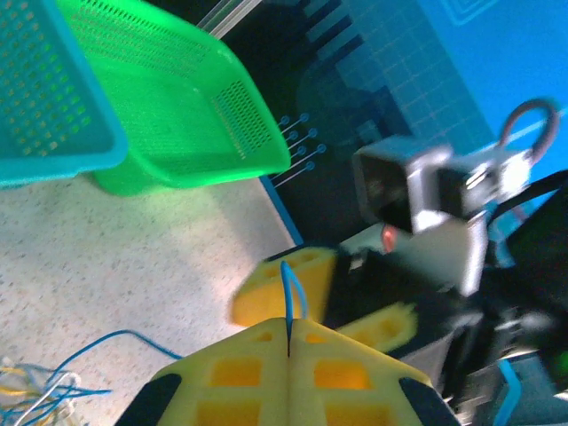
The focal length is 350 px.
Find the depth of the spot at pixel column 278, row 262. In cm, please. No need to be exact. Approx. 20 centimetres.
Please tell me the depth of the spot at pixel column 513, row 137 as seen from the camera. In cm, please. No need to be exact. Approx. 58 centimetres.
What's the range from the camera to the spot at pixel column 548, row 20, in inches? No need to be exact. Approx. 21 inches.
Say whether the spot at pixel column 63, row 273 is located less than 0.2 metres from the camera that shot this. No.
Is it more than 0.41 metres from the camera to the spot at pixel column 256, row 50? Yes.
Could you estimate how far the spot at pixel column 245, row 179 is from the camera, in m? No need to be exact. Approx. 0.66 metres.
